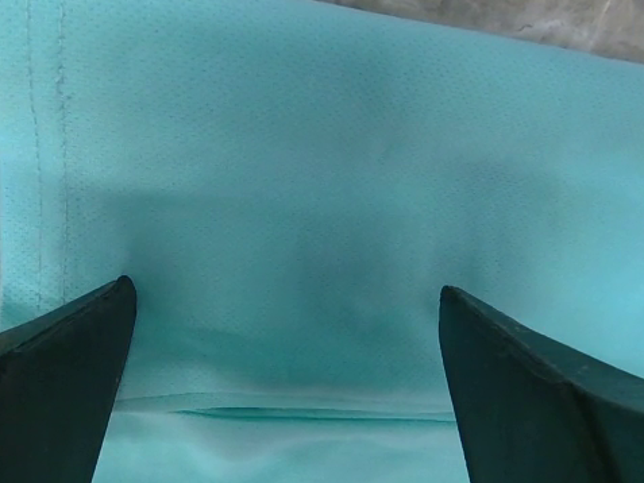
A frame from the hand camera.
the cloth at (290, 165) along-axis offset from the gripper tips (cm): 2.5
